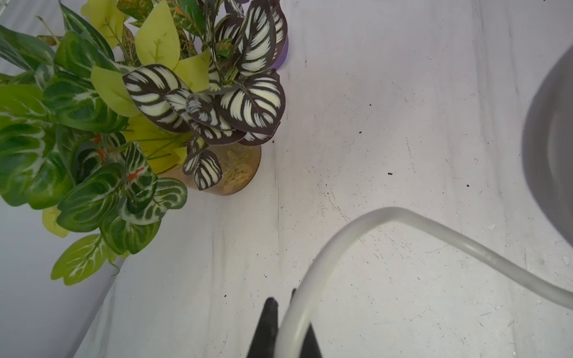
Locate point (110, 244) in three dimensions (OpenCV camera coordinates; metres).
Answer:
(-0.153, 0.053, 0.194)

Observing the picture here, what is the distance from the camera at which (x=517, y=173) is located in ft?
0.965

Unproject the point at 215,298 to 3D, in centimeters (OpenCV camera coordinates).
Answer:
(-12.3, 19.3, 38.3)

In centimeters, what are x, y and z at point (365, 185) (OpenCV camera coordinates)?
(12.3, 0.9, 35.1)

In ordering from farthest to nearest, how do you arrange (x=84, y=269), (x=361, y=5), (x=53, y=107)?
(x=361, y=5) > (x=84, y=269) > (x=53, y=107)

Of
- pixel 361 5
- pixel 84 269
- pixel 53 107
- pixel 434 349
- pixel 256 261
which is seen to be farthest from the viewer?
pixel 361 5

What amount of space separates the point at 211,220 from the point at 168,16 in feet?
1.040

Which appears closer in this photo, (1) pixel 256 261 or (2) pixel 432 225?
(2) pixel 432 225

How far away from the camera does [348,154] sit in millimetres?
370

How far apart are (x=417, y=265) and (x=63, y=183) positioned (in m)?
0.388

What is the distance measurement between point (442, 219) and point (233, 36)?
0.329 m

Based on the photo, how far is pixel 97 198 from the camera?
0.559 feet

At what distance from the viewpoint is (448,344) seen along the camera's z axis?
27.4 centimetres

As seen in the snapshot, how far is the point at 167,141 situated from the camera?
0.259m

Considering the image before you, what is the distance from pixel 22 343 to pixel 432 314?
0.663 meters

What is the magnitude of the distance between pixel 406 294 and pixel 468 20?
0.410m

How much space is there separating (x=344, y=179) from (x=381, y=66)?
0.198 meters

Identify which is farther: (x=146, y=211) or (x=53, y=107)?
(x=146, y=211)

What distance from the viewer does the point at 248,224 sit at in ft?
1.302

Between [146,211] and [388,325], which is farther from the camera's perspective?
[388,325]

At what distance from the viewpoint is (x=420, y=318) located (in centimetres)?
28.9

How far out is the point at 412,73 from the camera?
0.370m

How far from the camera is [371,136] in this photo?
0.366 meters
